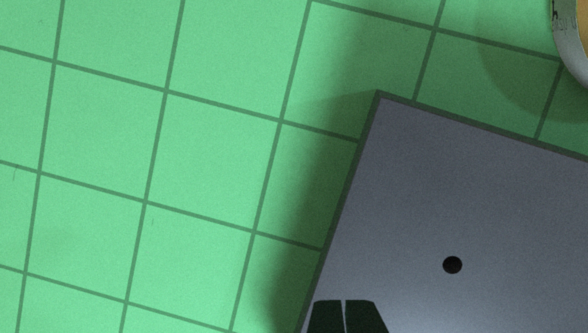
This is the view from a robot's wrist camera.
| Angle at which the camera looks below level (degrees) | 77 |
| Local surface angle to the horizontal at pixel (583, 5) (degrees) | 45 |
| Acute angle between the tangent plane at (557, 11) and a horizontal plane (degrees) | 90 |
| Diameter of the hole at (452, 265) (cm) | 0.7 |
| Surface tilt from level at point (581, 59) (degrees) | 90 |
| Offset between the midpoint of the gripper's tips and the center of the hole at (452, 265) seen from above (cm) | 4.6 |
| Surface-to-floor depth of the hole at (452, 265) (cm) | 1.3 |
